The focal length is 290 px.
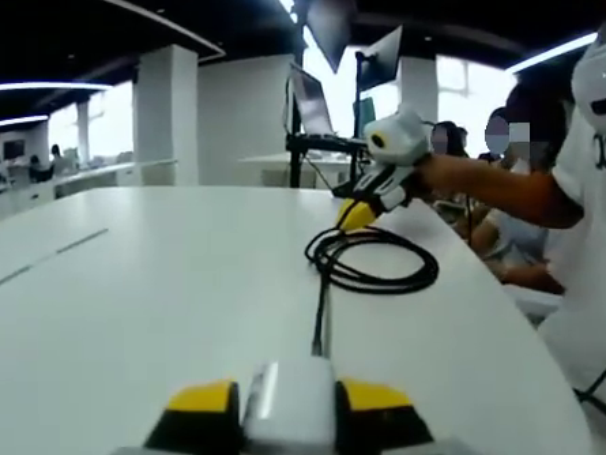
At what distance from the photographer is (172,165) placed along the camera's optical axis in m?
3.805

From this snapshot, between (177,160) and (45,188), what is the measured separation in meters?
2.414

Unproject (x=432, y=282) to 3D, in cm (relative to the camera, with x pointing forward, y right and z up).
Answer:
(26.4, 13.1, -5.3)

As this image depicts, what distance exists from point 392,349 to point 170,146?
171.40 inches

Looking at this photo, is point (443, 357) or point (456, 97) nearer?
point (443, 357)

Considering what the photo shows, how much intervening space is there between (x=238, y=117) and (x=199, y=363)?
511.2cm

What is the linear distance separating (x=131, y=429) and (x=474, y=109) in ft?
17.764

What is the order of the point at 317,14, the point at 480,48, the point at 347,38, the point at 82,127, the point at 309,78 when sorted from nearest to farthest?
the point at 317,14, the point at 309,78, the point at 347,38, the point at 480,48, the point at 82,127

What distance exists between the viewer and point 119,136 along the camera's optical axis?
4.522m

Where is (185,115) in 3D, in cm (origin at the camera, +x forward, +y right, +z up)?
(401.3, -180.6, 180.8)

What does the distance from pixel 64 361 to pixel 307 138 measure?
794 millimetres

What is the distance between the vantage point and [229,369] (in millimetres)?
150

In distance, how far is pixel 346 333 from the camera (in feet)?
0.627

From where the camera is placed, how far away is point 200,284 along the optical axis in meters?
0.253

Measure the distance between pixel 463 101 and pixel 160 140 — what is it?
497.5 centimetres

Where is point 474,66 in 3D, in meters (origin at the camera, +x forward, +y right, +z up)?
(3.761, 3.031, 2.866)

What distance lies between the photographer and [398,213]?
21.70 inches

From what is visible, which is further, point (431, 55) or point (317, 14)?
point (431, 55)

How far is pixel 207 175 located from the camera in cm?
505.6

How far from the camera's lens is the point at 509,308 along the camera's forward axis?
0.211 meters

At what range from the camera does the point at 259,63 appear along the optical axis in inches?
174.46

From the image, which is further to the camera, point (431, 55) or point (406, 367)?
point (431, 55)

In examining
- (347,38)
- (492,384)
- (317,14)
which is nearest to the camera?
(492,384)
